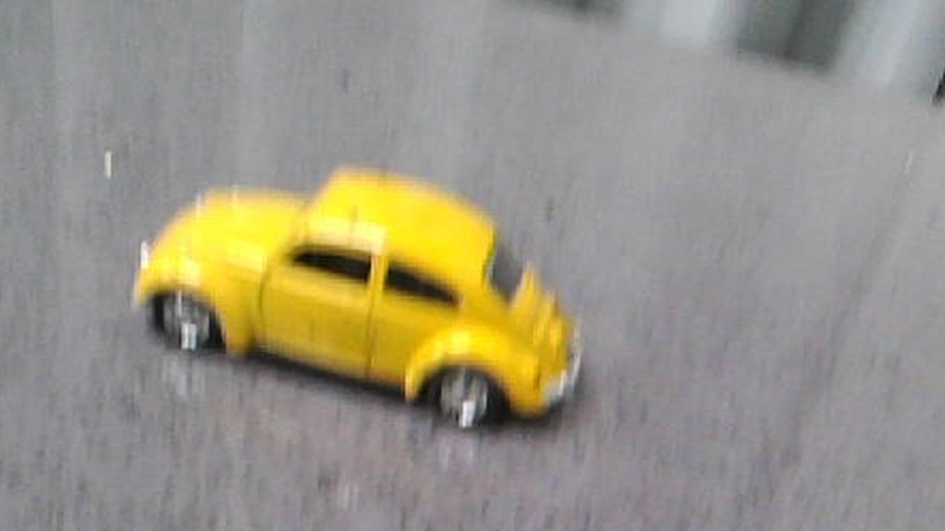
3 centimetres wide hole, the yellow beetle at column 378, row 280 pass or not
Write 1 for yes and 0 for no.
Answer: 0
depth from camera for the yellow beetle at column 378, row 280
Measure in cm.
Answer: About 24.2 centimetres
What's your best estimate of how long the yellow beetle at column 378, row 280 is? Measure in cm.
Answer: About 10.5 centimetres
